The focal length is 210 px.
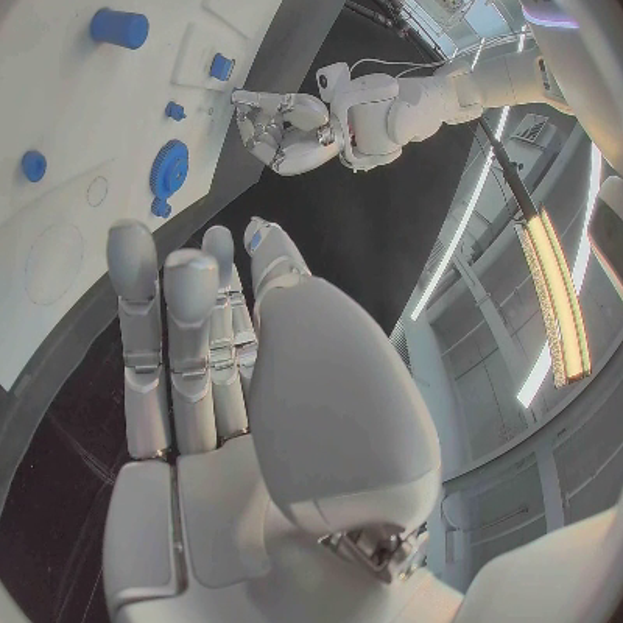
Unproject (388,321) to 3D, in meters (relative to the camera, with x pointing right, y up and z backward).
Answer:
(0.532, -0.057, -1.407)

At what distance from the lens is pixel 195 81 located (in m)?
0.144

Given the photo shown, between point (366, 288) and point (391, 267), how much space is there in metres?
0.191

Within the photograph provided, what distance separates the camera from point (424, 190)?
3.641 feet

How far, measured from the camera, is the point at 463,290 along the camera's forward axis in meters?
2.539

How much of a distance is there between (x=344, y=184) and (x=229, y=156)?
825mm

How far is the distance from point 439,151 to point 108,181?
1513 millimetres

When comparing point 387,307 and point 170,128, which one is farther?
point 387,307

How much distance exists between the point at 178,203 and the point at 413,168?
125.0 centimetres

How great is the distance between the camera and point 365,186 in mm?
1065

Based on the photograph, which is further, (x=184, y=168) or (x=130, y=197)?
(x=184, y=168)

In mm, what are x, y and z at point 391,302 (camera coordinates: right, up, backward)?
(531, 43, -1346)

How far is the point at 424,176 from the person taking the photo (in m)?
1.080

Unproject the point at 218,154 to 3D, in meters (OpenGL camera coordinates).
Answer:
(-0.162, 0.228, -0.314)

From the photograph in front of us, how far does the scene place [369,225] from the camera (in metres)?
1.149

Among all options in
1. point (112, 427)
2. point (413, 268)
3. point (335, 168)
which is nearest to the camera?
point (112, 427)

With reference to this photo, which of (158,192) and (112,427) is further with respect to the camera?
(112,427)

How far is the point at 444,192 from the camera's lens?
112.8cm

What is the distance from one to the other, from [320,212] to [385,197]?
0.387 meters

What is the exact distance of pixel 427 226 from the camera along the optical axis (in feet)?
3.888

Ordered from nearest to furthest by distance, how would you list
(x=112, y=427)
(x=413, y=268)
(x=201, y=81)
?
1. (x=201, y=81)
2. (x=112, y=427)
3. (x=413, y=268)

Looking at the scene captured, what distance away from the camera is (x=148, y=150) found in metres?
0.147

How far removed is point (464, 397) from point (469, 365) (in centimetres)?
35.0
